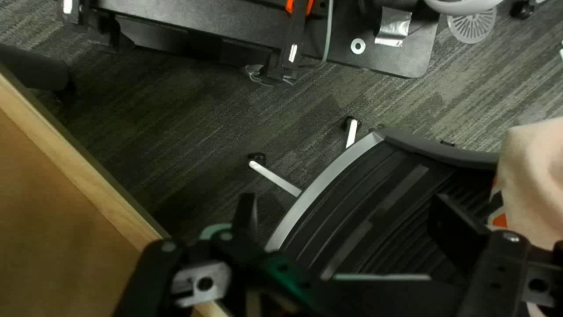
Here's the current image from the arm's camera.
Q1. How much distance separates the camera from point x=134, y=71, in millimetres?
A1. 1070 mm

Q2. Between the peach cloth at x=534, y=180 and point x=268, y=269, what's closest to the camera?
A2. point x=268, y=269

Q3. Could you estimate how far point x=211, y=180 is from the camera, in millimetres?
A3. 1181 mm

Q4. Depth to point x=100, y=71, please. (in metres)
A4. 1.048 m

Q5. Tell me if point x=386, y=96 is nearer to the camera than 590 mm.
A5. no

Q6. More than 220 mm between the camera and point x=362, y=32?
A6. yes

